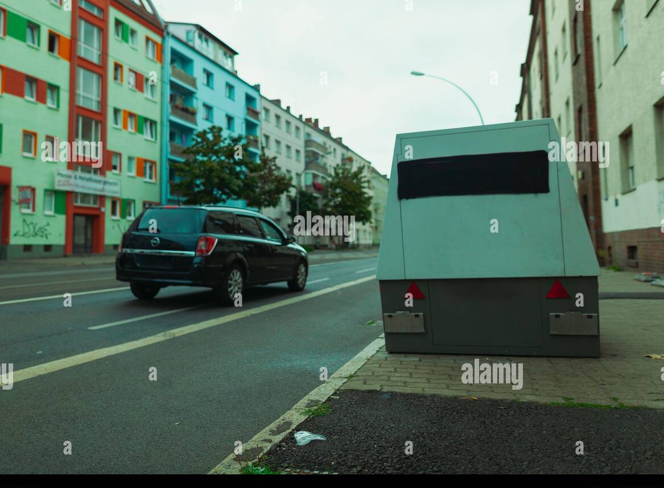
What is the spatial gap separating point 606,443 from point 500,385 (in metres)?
1.32

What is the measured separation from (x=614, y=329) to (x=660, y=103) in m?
8.20

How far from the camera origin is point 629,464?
2698 millimetres

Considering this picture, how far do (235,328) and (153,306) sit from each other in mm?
2435

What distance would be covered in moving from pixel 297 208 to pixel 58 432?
47.9m

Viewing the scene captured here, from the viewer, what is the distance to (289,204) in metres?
61.7

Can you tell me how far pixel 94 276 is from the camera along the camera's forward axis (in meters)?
15.9

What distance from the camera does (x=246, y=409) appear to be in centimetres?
389

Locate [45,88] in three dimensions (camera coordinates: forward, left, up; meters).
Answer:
(29.25, 14.81, 8.03)

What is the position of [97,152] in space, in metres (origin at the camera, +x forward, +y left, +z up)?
(33.25, 13.80, 5.36)

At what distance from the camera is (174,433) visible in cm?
338

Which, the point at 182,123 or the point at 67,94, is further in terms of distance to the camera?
the point at 182,123

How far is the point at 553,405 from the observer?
12.1 feet

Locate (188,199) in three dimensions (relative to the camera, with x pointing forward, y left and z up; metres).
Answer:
(37.33, 9.49, 2.90)

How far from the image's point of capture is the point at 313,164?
226 ft

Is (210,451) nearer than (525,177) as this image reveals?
Yes

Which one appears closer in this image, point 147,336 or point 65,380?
point 65,380

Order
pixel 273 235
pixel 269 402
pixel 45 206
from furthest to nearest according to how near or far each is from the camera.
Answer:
pixel 45 206 > pixel 273 235 > pixel 269 402

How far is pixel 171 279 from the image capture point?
9114 mm

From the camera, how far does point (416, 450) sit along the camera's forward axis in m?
2.95

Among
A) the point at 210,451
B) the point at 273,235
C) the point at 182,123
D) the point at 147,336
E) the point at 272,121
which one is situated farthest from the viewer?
the point at 272,121

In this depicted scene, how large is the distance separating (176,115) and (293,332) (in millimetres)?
37727

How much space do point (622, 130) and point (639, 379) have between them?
1325 centimetres
